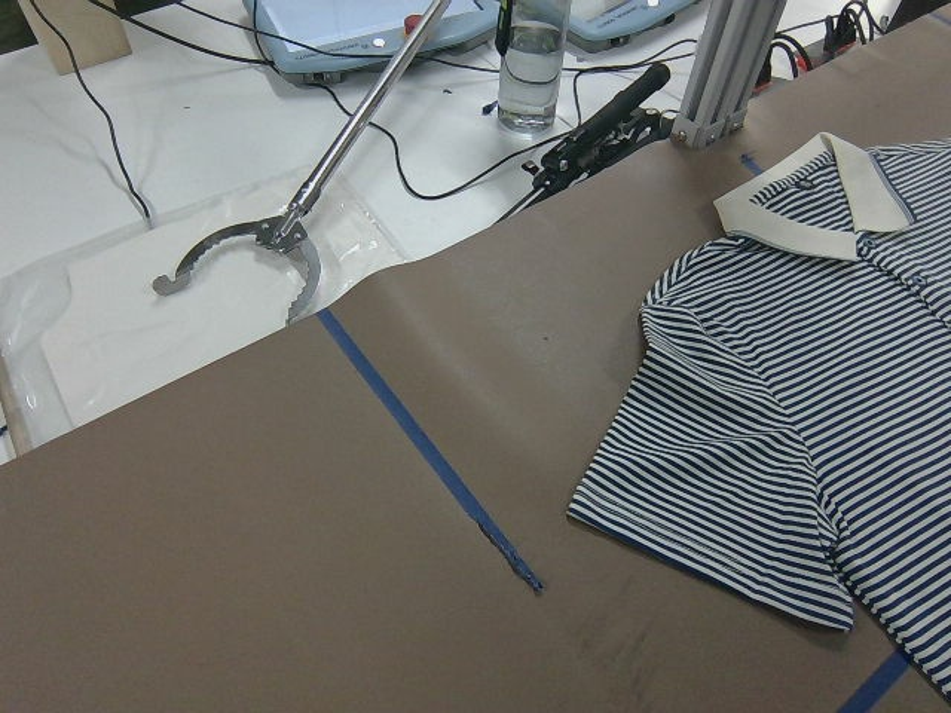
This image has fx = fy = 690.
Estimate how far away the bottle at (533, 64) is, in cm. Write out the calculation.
Actual size ≈ 6.8 cm
Edge pixels: (501, 60), (561, 69)
Size in pixels = sqrt((561 - 501)^2 + (69 - 60)^2) = 61 px
Distance = focal length * actual size / size in pixels = 690 * 6.8 / 61 = 76.9 cm
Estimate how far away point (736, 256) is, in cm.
54.8
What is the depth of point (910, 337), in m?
0.506
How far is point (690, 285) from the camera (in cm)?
53.0
